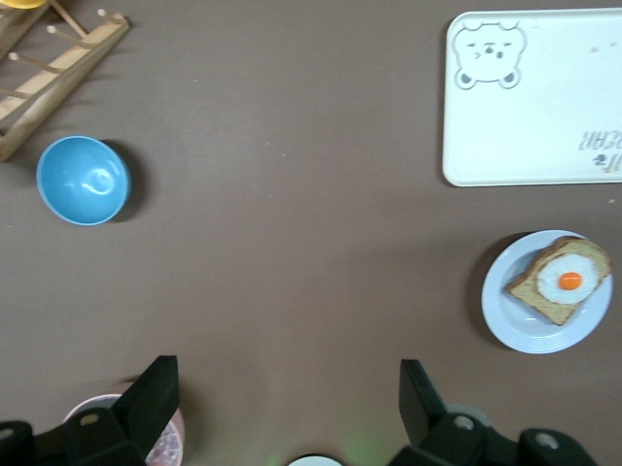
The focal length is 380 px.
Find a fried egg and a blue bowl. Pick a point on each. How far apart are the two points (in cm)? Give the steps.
Fried egg: pixel (569, 279), depth ≈ 58.4 cm
Blue bowl: pixel (83, 177), depth ≈ 60.0 cm
Difference in the image plane ≈ 78.7 cm
Depth difference = 60.0 - 58.4 = 1.6 cm
Distance = √(difference in the image plane² + depth difference²) = √(78.7² + 1.6²) = 78.7 cm
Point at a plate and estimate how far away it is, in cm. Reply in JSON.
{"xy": [515, 322], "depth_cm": 65.6}
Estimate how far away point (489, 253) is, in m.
0.653
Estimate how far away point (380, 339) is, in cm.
67.8
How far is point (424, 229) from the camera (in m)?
0.644
